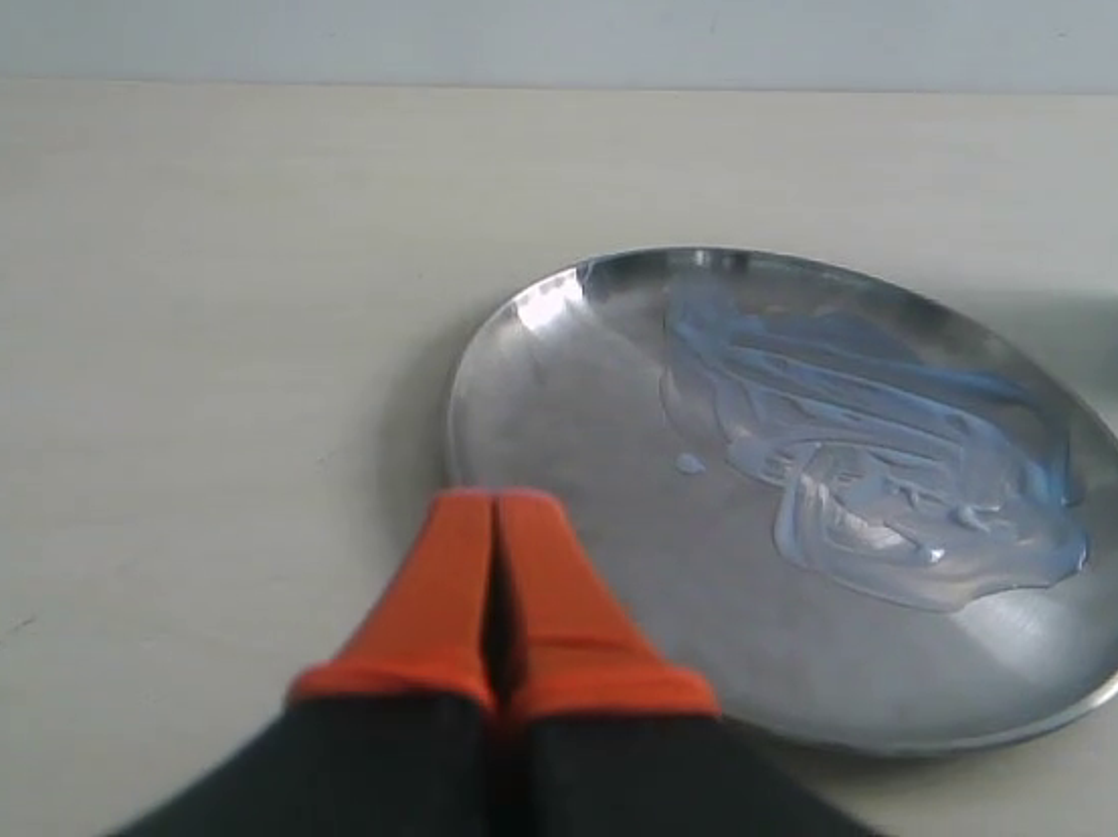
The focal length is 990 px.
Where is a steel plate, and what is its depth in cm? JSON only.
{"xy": [550, 296], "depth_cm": 45.3}
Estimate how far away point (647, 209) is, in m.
0.548
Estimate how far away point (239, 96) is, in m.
0.642
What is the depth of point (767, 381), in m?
0.424
